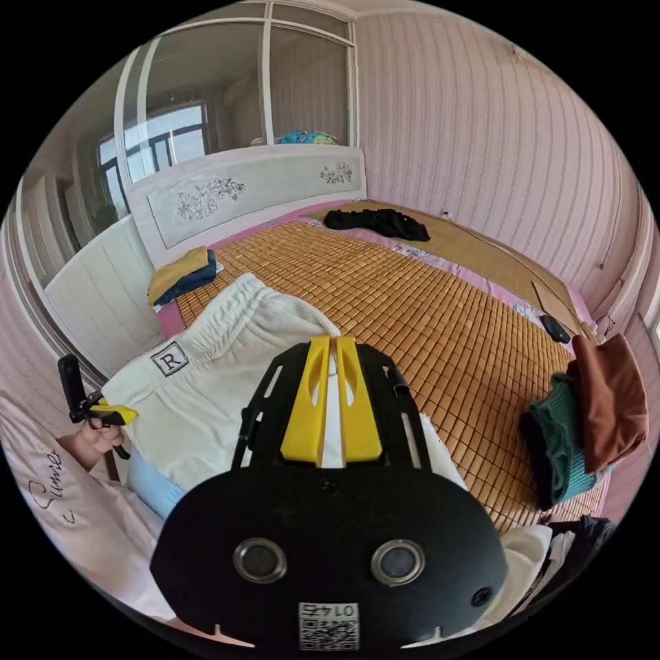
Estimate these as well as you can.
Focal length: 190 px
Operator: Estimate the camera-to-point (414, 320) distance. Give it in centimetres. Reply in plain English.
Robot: It's about 47.4 cm away.
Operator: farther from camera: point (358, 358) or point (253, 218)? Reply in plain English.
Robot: Probably point (253, 218).
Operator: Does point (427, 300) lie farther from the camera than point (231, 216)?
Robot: no
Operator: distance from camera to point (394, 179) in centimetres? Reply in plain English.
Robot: Its depth is about 126.5 cm.
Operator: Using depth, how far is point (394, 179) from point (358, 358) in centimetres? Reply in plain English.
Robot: It's about 185.9 cm.
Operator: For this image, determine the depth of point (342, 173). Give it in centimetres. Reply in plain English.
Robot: The camera is 123.4 cm from point (342, 173).
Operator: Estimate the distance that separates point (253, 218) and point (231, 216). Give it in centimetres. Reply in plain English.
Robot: About 14.4 cm.
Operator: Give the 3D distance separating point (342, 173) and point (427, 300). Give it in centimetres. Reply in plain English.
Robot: 142.1 cm or so.
